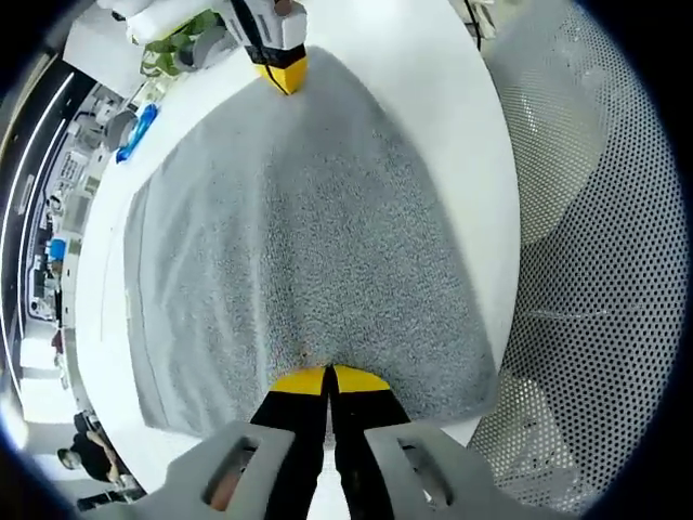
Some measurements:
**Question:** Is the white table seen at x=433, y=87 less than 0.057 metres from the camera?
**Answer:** Nope

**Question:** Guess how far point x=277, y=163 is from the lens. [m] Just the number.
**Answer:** 0.159

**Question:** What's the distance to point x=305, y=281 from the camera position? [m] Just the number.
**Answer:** 0.131

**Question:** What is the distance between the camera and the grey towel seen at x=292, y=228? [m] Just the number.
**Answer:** 0.144

